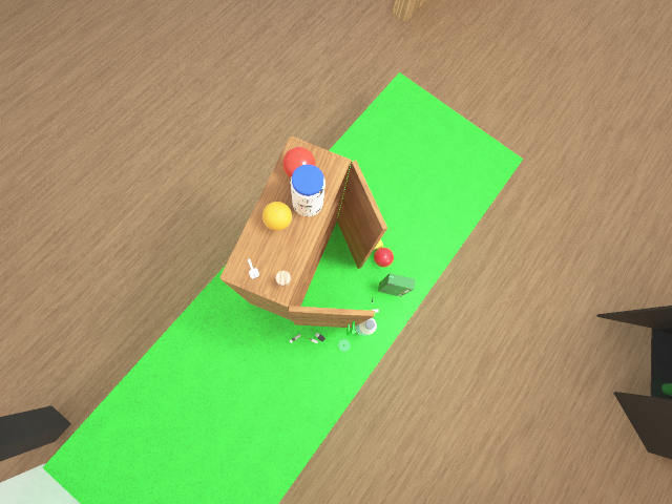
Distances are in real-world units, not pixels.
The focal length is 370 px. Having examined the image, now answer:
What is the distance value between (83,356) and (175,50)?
74.05 inches

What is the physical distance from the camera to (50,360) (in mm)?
1857

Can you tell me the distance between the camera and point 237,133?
225.1cm

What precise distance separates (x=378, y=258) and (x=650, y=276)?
1.914 meters

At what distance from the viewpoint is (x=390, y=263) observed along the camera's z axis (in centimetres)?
137.9

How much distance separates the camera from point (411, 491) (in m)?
1.831

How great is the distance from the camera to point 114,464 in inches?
47.06

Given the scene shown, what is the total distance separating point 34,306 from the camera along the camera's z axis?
6.287 ft

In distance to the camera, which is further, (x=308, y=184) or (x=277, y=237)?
(x=277, y=237)

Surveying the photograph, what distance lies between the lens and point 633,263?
223.4 cm

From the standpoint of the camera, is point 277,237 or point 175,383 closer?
point 277,237

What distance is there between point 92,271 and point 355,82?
1902 millimetres

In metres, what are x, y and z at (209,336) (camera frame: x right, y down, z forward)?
(-0.446, 0.298, 1.316)

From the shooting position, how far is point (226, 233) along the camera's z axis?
2090mm

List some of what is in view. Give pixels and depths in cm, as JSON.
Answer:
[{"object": "box", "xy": [396, 285], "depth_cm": 122.8}, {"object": "jar", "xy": [308, 190], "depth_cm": 81.1}]

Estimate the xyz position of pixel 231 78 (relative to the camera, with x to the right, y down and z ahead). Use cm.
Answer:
(-65.6, -109.2, 234.6)

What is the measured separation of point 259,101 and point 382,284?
62.21 inches
